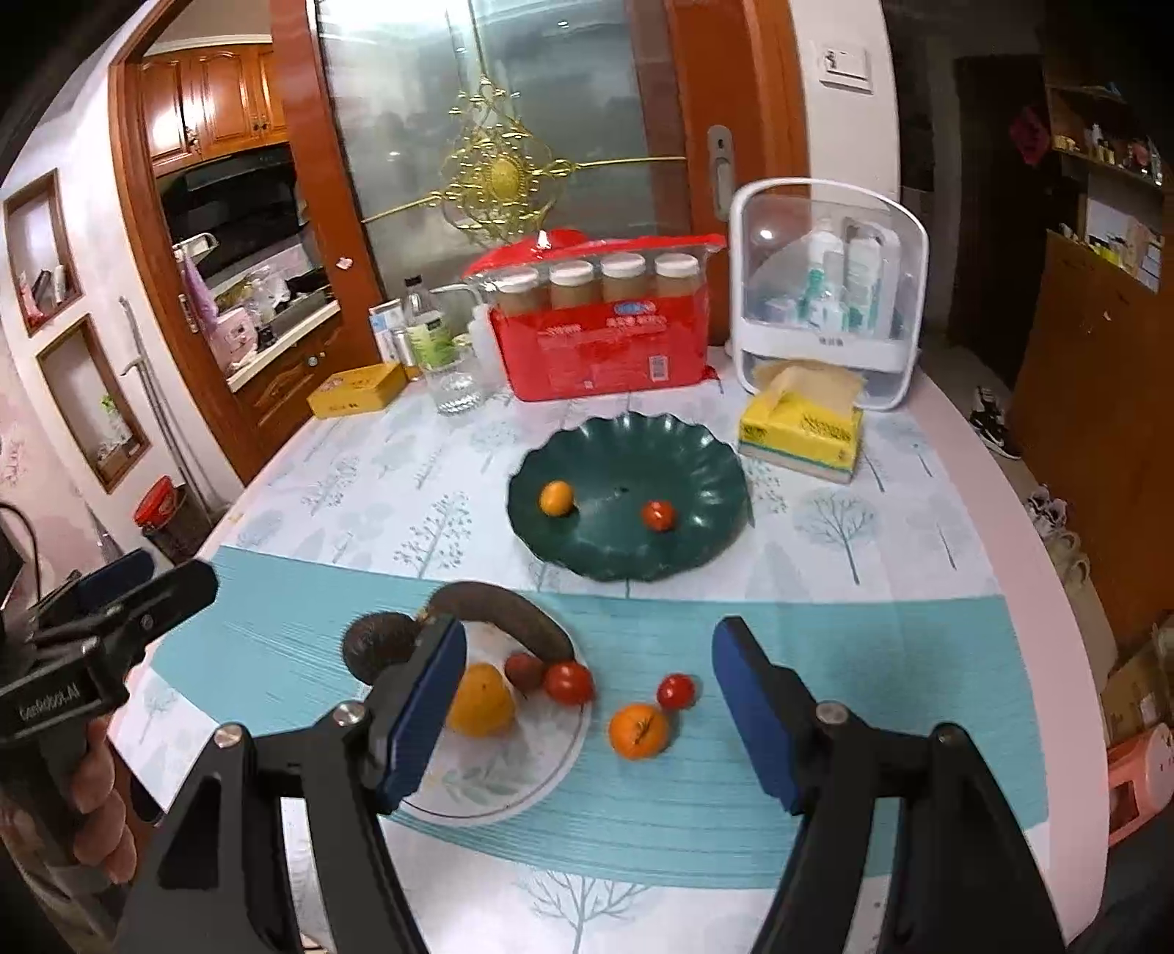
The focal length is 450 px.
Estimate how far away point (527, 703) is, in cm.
31.8
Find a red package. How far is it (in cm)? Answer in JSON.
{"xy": [650, 343], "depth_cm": 56.4}
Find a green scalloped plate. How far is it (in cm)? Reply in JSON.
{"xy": [625, 461], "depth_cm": 50.1}
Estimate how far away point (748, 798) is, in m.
0.240
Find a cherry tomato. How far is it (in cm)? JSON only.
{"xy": [569, 684], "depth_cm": 30.0}
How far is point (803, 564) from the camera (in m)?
0.372
